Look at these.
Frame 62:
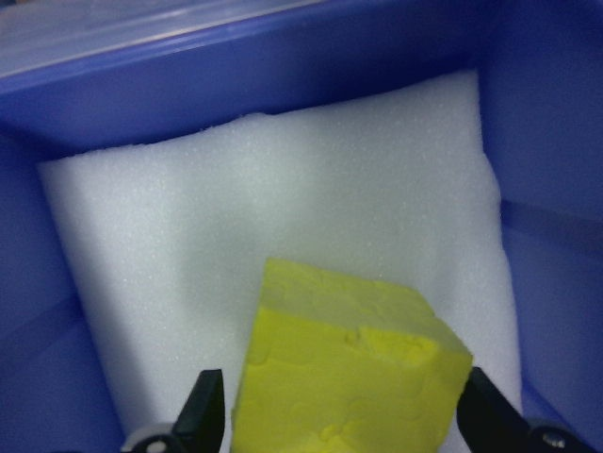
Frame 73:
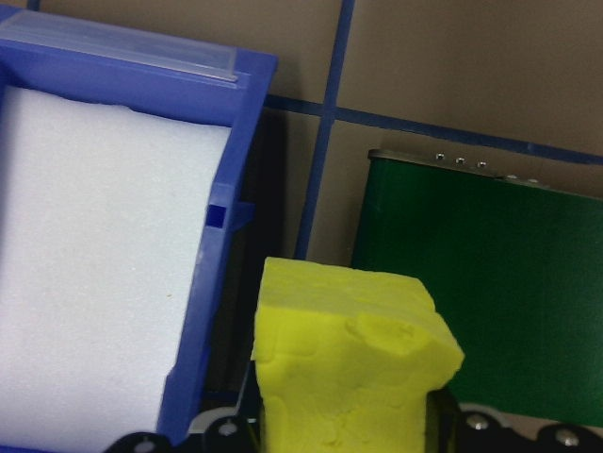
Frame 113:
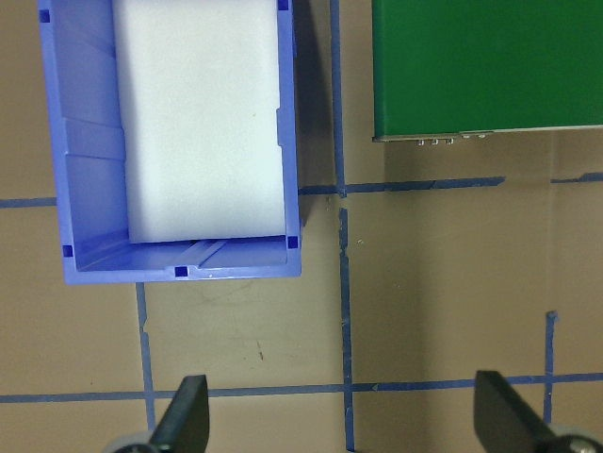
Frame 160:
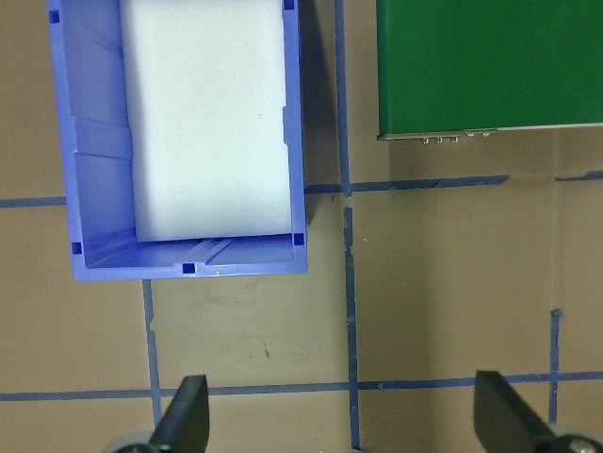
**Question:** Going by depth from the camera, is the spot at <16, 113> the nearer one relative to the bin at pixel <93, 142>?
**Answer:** No.

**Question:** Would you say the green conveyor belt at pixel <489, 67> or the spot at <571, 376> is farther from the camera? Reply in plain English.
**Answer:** The spot at <571, 376> is the farther one.

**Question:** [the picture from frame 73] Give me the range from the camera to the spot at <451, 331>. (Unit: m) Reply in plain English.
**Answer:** 0.282m or so.

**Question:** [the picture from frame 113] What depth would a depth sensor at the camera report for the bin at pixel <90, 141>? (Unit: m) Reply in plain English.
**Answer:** About 0.395m from the camera.

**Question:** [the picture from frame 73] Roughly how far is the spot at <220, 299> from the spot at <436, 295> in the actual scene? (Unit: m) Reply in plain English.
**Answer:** Straight line: 0.167m.

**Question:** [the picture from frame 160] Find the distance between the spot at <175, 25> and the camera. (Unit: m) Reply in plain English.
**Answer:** 0.453m or so.

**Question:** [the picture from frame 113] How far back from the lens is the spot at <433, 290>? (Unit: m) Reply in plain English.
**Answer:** The depth is 0.507m.

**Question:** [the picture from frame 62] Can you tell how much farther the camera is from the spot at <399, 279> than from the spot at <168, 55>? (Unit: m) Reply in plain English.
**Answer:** The spot at <399, 279> sits 0.049m further back.

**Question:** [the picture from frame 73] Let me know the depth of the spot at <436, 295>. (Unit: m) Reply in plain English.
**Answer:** I'd say 0.281m.

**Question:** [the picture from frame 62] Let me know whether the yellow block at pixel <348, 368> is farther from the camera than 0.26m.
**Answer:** No.

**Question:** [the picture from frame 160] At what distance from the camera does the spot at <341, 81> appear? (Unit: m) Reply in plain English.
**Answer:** Approximately 0.483m.

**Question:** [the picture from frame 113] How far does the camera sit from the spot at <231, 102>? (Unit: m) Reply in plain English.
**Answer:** Maybe 0.455m.

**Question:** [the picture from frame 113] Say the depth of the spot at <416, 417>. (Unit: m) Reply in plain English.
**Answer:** 0.528m from the camera.

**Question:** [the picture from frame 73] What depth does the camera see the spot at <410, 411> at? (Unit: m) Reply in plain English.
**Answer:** Somewhere near 0.127m.

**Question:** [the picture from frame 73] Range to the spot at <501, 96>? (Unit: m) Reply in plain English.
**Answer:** Depth: 0.344m.

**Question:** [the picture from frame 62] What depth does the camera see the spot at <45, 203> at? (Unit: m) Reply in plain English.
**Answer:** I'd say 0.167m.

